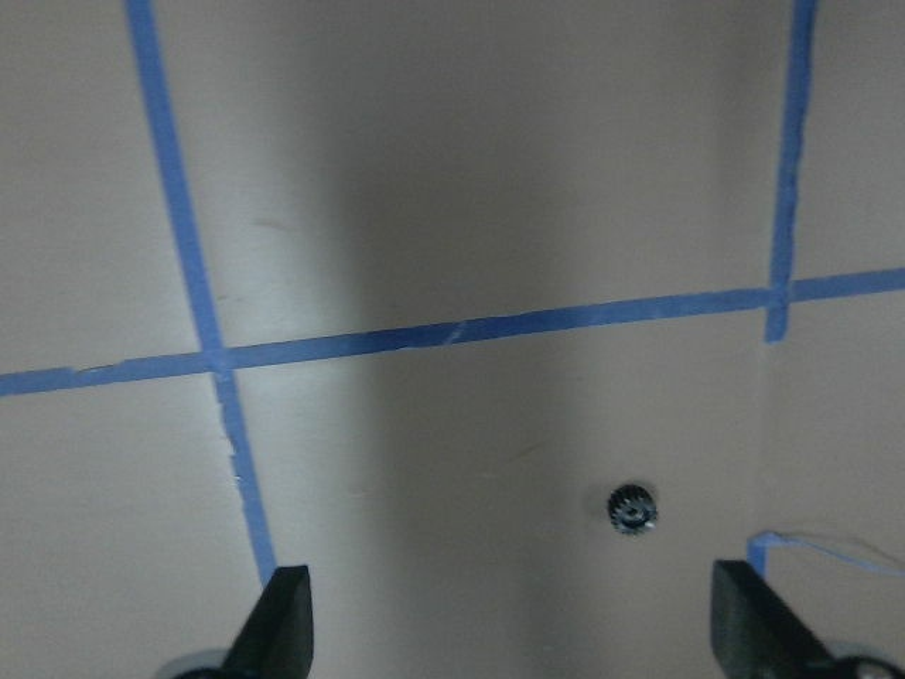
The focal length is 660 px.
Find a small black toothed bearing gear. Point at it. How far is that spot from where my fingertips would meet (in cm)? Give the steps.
Where the fingertips would meet: pixel (507, 577), depth ≈ 16.0 cm
Small black toothed bearing gear: pixel (632, 509), depth ≈ 31.2 cm
Ahead = object depth - fingertip depth = 31.2 - 16.0 = 15.2 cm
Right of the fingertips ≈ 7.2 cm
Down from the fingertips ≈ 2.2 cm
Total distance = sqrt(ahead^2 + right^2 + down^2) = sqrt(15.2^2 + 7.2^2 + 2.2^2) = 17.0 cm
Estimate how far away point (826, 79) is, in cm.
25.4
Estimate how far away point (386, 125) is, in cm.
25.6
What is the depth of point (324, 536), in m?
0.317
